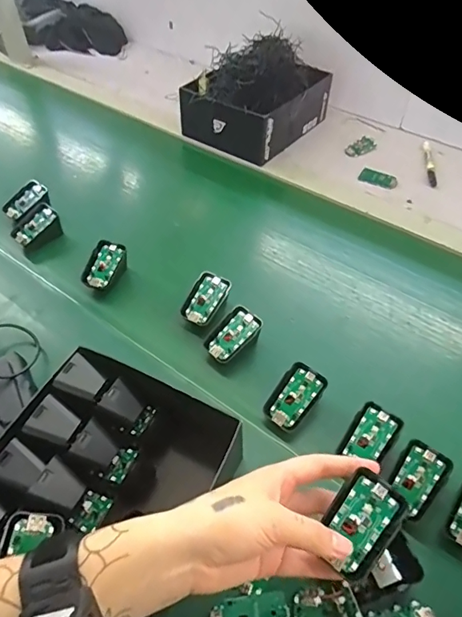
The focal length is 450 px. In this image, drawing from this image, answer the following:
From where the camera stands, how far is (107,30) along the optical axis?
46.27 inches

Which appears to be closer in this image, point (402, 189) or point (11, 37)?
point (402, 189)

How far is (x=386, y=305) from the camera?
1.978ft

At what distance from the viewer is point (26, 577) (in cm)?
27.2

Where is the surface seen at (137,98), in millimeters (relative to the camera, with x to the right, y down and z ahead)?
(-228, -511, 1109)

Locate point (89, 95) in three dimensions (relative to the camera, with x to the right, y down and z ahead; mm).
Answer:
(-373, -560, 1199)

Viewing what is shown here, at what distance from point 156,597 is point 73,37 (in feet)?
4.264

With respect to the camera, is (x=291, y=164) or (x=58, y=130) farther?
(x=58, y=130)

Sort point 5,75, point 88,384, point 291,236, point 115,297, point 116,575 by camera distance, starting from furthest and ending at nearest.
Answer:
point 5,75
point 291,236
point 115,297
point 88,384
point 116,575

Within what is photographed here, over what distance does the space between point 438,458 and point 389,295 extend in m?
0.244

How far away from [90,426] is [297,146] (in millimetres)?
669

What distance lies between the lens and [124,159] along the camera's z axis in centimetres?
143.9

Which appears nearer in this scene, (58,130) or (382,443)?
(382,443)

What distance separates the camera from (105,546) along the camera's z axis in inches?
11.15

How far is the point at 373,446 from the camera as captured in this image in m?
0.451

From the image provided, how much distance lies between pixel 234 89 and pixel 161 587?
72.1cm

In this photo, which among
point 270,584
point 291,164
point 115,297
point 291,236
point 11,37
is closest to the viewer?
point 270,584

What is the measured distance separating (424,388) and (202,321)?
270 mm

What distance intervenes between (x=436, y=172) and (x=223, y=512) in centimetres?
72.3

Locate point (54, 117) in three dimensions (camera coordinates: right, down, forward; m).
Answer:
(-0.481, -0.521, 1.239)

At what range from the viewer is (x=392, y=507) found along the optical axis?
1.060 feet

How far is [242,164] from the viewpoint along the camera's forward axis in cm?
82.2

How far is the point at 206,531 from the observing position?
0.281 m
